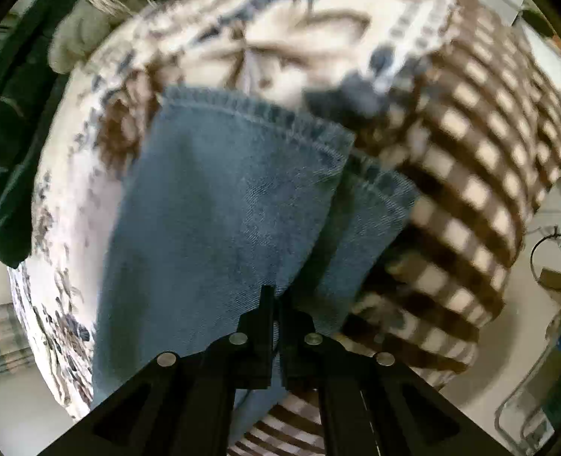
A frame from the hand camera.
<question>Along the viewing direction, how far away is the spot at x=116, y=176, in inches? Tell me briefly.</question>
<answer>Approximately 8.1 inches.</answer>
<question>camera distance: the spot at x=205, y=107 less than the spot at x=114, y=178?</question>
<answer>yes</answer>
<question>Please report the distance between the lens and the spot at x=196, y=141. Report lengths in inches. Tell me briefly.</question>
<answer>Looks like 6.2 inches.</answer>
